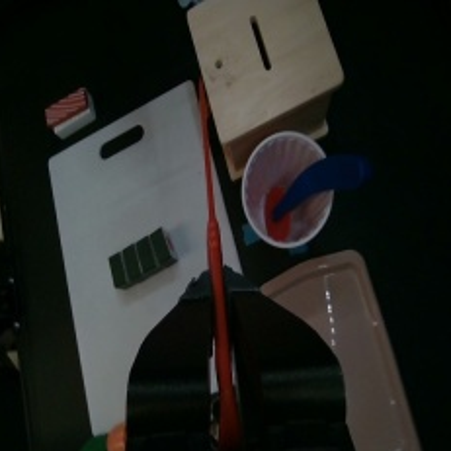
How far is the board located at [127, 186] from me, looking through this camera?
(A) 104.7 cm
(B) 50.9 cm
B
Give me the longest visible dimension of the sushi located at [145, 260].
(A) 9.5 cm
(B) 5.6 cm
A
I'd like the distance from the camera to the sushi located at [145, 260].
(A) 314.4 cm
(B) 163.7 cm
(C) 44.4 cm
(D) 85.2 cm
C
